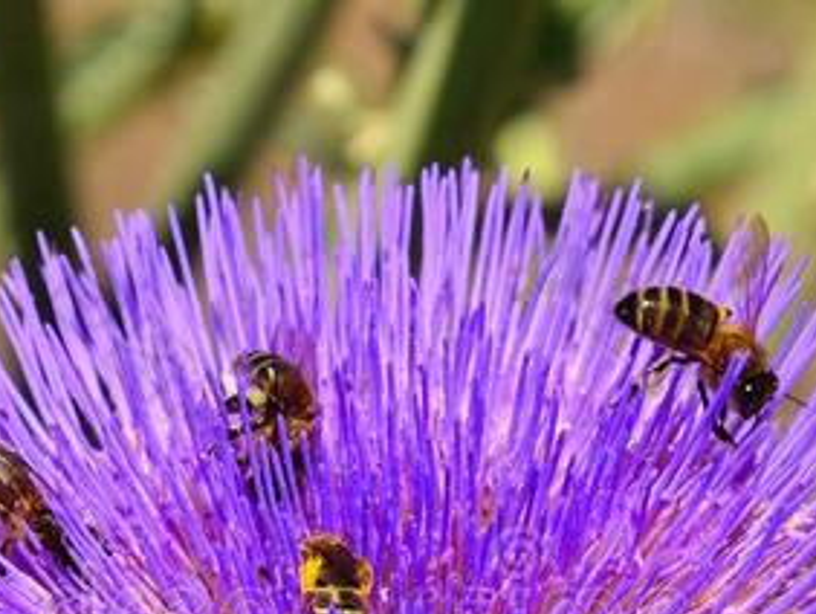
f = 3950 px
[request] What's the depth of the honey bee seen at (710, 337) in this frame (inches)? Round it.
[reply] 12 inches.
